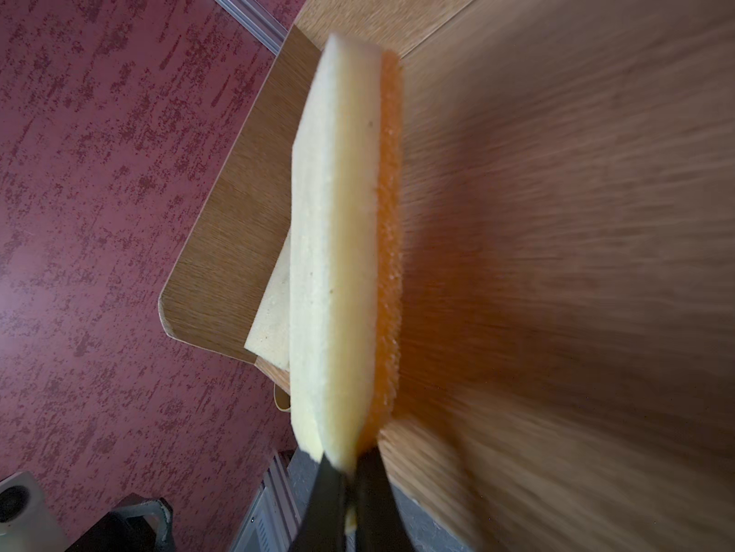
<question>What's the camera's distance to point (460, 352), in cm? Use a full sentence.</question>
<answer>Measured from the camera, point (460, 352) is 11.0 cm away.</answer>
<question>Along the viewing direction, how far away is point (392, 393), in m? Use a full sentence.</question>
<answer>Point (392, 393) sits 0.080 m from the camera.</answer>
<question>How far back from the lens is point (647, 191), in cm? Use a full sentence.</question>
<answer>The distance between the lens and point (647, 191) is 8.8 cm.</answer>
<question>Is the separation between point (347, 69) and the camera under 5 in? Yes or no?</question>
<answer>yes</answer>
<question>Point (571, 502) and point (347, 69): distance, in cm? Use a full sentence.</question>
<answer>Going straight from point (571, 502) to point (347, 69) covers 10.9 cm.</answer>
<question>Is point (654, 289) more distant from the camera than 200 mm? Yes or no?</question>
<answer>no</answer>
